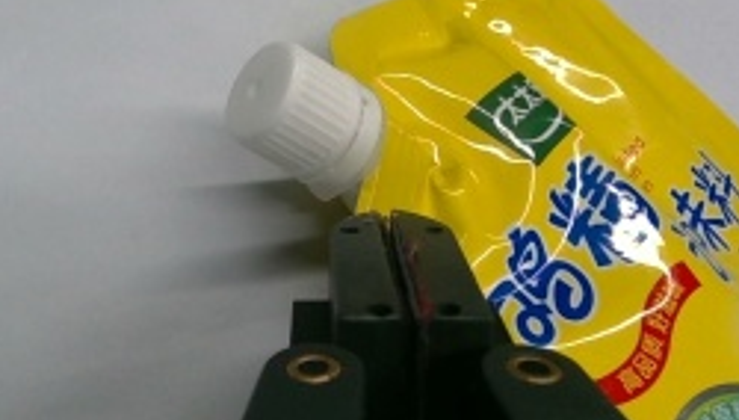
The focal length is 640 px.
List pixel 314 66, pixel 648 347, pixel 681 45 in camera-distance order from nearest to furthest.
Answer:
pixel 314 66
pixel 648 347
pixel 681 45

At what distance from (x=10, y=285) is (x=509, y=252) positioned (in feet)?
0.284

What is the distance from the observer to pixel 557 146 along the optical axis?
14.7 centimetres

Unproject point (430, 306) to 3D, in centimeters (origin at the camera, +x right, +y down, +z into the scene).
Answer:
(0.7, 1.1, 7.6)

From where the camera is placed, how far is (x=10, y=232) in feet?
0.344

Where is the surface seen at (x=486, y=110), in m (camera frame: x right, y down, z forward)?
(0.026, -0.022, 0.147)

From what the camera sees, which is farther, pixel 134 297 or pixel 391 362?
pixel 134 297

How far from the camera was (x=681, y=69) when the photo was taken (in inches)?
9.15

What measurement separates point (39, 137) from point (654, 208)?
13.4 centimetres

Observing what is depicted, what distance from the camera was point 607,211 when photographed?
0.459 ft

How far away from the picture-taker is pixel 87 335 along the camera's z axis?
0.332 feet

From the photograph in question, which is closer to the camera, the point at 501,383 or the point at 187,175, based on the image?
the point at 501,383

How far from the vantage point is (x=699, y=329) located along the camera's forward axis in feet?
0.414

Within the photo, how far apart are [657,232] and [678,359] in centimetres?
3.6

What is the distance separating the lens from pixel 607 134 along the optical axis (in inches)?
6.65

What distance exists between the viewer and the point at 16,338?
0.096 metres

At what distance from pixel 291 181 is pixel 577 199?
0.060m

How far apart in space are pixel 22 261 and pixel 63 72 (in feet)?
0.144

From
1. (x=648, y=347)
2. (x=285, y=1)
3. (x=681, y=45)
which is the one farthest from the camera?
(x=681, y=45)

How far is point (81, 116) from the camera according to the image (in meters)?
0.123

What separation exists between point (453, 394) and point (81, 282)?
0.220 feet

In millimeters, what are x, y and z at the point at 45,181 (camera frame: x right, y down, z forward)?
(-59, -5, 113)
